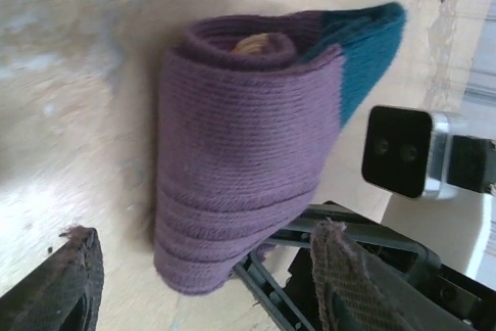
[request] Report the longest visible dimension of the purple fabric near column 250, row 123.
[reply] 8.2 centimetres
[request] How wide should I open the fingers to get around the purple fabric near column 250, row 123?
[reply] 5.5 centimetres
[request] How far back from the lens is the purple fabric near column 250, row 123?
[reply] 11.1 centimetres
